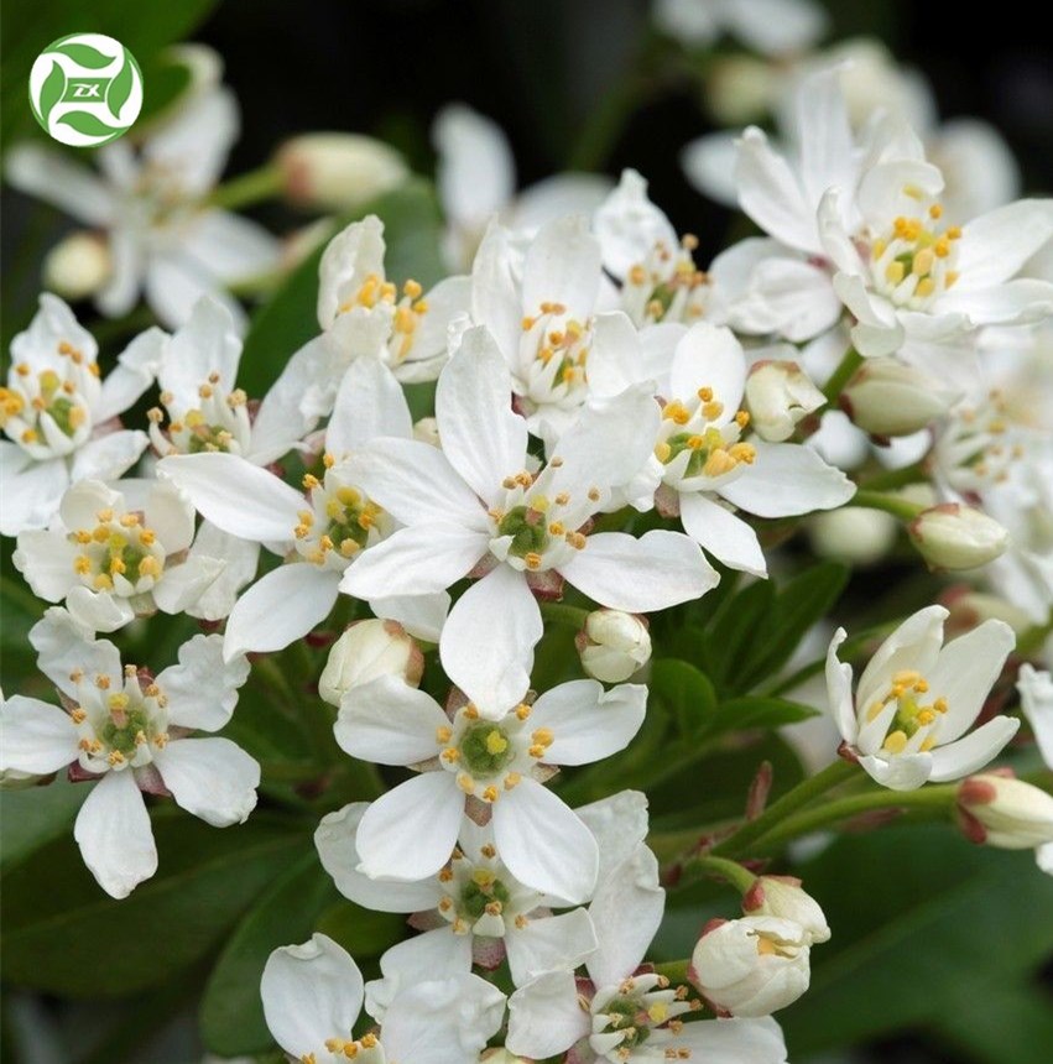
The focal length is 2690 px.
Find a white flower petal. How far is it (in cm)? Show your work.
Location: (480, 416)
Endpoints: (468, 329), (490, 502)
Apparent size = √((490 − 468)² + (502 − 329)²) = 174 px
Real size ≈ 1.3 cm
Depth = focal length × real size ÷ apparent size = 2690 × 1.3 ÷ 174 = 20.1 cm
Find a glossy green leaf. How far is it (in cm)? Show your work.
Location: (253, 953)
Endpoints: (213, 1049), (314, 854)
Apparent size = √((314 − 213)² + (1049 − 854)²) = 220 px
Real size ≈ 1.8 cm
Depth = focal length × real size ÷ apparent size = 2690 × 1.8 ÷ 220 = 22.0 cm
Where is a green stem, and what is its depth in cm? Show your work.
Location: (860, 806)
Endpoints: (756, 840), (957, 788)
Apparent size = √((957 − 756)² + (840 − 788)²) = 208 px
Real size ≈ 1.6 cm
Depth = focal length × real size ÷ apparent size = 2690 × 1.6 ÷ 208 = 20.7 cm
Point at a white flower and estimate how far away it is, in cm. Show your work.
Location: (516, 502)
Endpoints: (349, 465), (713, 573)
Apparent size = √((713 − 349)² + (573 − 465)²) = 380 px
Real size ≈ 2.8 cm
Depth = focal length × real size ÷ apparent size = 2690 × 2.8 ÷ 380 = 19.8 cm
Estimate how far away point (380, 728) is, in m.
0.192
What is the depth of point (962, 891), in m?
0.266
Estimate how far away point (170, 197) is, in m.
0.292
